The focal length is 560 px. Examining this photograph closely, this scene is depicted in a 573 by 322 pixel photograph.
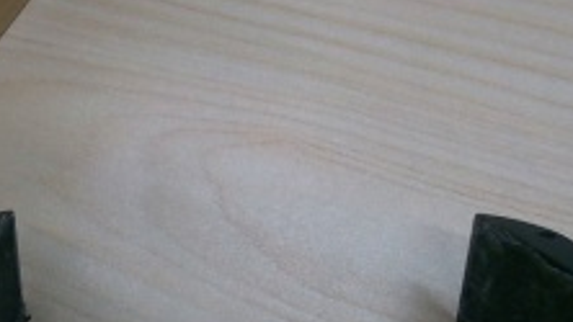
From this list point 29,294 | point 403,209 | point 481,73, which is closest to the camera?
point 29,294

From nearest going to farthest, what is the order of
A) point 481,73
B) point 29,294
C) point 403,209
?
point 29,294 < point 403,209 < point 481,73

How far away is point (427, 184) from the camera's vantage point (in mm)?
121

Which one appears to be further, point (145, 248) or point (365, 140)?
point (365, 140)

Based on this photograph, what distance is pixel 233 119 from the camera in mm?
125

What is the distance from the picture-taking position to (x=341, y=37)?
143 millimetres

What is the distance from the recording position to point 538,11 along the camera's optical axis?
6.13 inches

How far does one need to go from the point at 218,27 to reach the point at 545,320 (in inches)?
3.82

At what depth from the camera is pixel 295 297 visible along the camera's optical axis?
0.103 meters

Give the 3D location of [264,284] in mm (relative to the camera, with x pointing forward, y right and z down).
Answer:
(104, -4, 23)

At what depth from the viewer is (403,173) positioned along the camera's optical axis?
4.81 inches

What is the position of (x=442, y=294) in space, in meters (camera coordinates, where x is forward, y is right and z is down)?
(0.107, 0.028, 0.025)

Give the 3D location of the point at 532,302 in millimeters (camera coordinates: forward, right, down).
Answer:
(79, 32, 19)

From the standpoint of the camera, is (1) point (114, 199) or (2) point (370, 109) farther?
(2) point (370, 109)

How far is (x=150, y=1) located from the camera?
14.3 centimetres

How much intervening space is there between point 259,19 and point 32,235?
77mm

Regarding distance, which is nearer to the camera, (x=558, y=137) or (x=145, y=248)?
(x=145, y=248)

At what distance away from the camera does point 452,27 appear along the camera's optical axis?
14.9 cm

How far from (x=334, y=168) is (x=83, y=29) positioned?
0.070m

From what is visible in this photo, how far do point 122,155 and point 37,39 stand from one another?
4.1 centimetres

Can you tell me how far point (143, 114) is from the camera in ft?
0.401

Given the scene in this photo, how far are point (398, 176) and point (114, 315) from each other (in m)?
0.064

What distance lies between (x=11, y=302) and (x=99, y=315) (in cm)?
1.7
